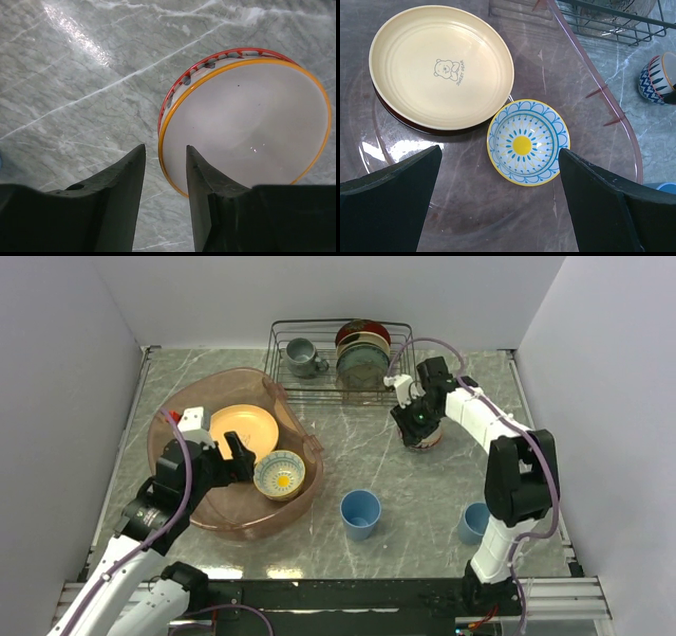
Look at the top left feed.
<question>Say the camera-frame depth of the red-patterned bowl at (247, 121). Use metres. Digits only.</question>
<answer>0.175</answer>
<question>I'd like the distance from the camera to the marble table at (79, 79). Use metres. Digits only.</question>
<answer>0.201</answer>
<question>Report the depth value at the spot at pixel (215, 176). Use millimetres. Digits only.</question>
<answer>88</answer>
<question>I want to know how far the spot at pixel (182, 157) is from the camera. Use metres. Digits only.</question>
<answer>0.150</answer>
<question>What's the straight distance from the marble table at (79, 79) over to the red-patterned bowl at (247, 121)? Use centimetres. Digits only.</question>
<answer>16.2</answer>
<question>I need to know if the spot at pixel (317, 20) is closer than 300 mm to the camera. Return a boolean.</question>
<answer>true</answer>
